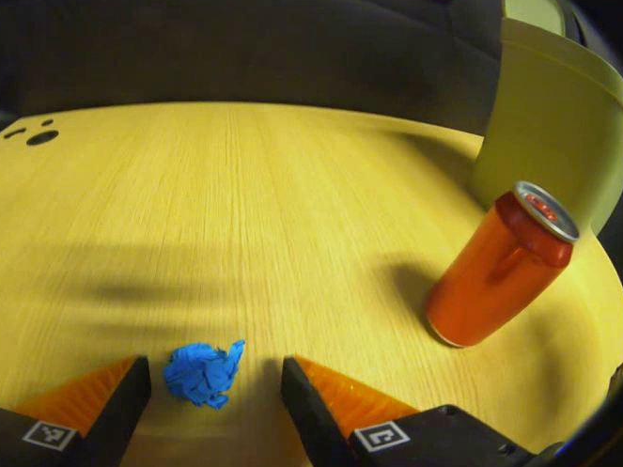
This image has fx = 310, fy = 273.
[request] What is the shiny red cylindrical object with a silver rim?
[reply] a drink can
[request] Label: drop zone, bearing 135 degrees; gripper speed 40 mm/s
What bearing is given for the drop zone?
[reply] 135 degrees
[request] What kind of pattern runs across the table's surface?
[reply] fine wood grain lines
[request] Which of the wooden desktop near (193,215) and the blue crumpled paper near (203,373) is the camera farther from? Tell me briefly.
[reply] the wooden desktop
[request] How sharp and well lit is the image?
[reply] The image is a little soft and grainy, with warm, dim lighting and dark edges.
